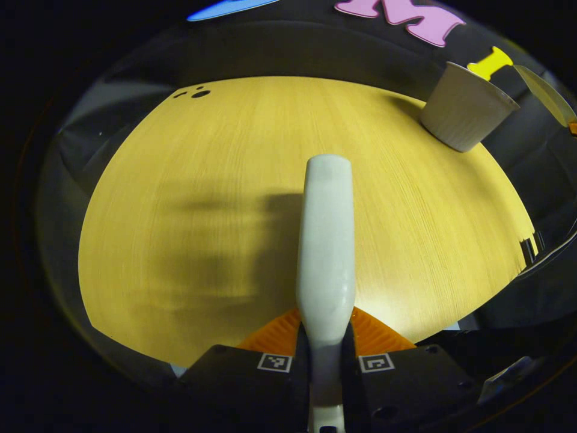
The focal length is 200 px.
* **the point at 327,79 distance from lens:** 0.48 m
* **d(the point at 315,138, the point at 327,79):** 0.40 m
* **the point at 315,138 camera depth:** 0.31 m
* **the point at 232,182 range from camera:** 0.26 m
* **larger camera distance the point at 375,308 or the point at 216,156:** the point at 216,156
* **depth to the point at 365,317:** 0.10 m
